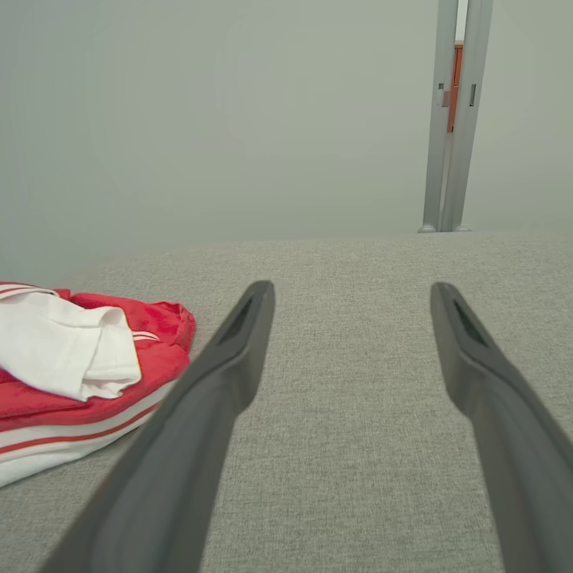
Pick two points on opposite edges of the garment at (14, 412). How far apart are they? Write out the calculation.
Physical size ~ 12.7 cm
Opposite edges: (6, 483), (31, 286)
Apparent size = sqrt((31 - 6)**2 + (483 - 286)**2) = 199 px
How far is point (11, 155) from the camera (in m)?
0.683
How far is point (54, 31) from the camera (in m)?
0.592
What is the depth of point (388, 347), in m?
0.285
